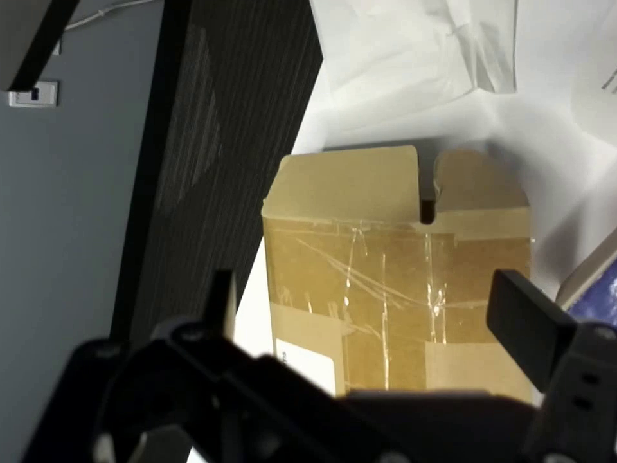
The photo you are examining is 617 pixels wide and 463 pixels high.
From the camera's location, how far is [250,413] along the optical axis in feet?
0.29

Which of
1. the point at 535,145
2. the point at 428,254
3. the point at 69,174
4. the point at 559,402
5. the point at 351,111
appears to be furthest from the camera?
the point at 69,174

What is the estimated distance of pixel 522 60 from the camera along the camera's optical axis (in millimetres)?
245

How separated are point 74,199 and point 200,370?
1.50 meters

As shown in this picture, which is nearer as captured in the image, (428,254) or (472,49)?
(428,254)

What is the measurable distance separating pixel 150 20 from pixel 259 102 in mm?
398

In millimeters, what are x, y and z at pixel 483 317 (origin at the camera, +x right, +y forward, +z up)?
(74, 207, -37)

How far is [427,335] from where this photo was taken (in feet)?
0.70

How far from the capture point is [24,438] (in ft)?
5.71

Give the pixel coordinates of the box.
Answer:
(397, 277)

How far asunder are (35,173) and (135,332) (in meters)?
0.84

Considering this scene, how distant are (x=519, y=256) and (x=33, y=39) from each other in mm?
279

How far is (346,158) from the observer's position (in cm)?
25.7

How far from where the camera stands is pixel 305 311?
26.3cm

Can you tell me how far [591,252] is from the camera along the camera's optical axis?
242mm

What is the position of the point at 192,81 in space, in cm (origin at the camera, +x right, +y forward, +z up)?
(-36.3, 144.9, 46.9)

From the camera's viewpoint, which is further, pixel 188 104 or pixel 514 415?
pixel 188 104

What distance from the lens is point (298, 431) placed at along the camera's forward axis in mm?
79
